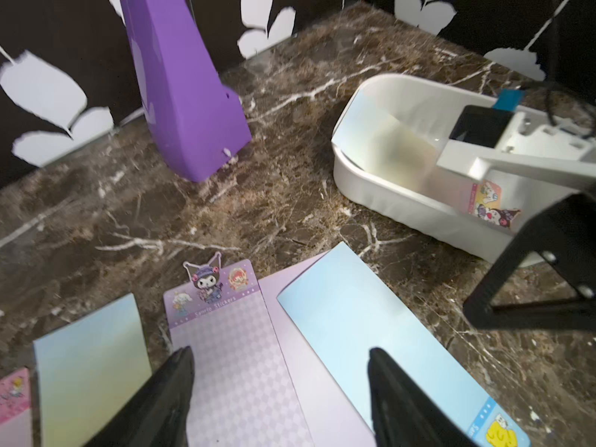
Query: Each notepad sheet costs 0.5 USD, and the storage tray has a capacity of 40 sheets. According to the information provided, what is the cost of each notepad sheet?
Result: 0.5 USD
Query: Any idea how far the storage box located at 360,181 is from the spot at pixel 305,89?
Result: Roughly 22.4 cm.
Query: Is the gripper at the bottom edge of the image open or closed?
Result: The gripper is open.
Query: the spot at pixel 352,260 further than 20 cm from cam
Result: Yes.
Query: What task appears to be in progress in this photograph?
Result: Sorting paper sheets into a container
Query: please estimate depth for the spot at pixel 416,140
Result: Roughly 35.9 cm.
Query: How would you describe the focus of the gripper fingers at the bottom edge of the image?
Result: Blurred and out of focus
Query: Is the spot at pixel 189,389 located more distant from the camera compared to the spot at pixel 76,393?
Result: No.
